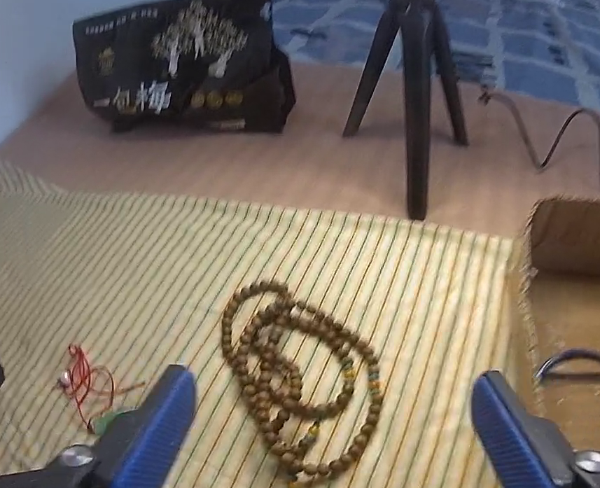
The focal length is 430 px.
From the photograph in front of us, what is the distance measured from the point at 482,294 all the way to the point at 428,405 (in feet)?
0.279

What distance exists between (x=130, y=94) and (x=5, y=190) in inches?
7.17

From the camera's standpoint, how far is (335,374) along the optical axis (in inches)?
9.25

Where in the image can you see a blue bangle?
(592, 398)

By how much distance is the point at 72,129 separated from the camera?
0.482 meters

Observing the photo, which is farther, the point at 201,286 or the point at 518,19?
the point at 518,19

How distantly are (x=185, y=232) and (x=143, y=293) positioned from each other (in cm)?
6.2

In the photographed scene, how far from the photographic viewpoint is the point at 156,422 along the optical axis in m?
0.087

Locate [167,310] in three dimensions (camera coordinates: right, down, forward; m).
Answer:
(-0.089, 0.044, 0.277)

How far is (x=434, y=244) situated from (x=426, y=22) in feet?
0.517

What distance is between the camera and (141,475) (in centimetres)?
7.5

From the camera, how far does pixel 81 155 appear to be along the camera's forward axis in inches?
17.15

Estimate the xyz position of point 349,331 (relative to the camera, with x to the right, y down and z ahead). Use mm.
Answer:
(29, 51, 249)

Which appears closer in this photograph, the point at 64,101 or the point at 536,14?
the point at 64,101

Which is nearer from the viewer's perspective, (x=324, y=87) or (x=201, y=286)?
(x=201, y=286)

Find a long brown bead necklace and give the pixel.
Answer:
(298, 384)

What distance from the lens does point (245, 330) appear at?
0.251m

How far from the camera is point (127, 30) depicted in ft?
1.234

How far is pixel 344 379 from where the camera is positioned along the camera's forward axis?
0.229 meters
